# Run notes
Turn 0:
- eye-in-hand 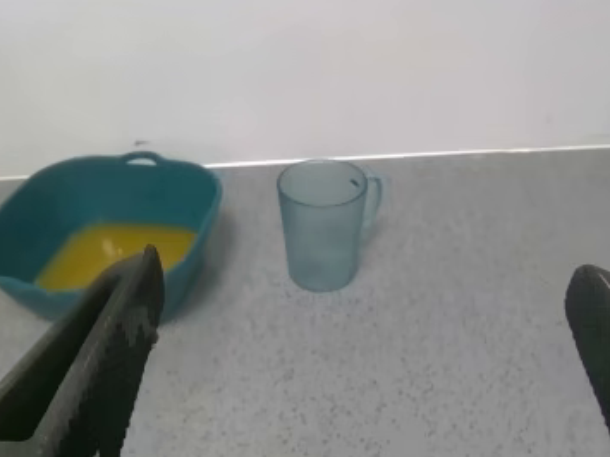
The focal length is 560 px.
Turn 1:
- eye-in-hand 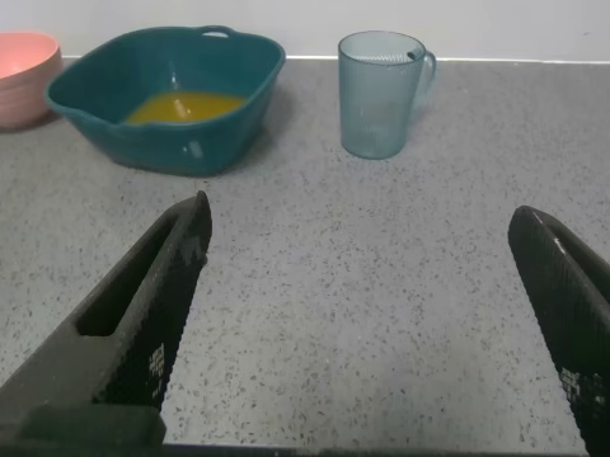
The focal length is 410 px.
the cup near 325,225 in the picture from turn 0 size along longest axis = 12.9 cm
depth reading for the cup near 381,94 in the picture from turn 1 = 38.8 cm
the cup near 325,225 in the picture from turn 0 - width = 8.0 cm
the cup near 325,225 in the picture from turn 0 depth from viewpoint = 50.6 cm
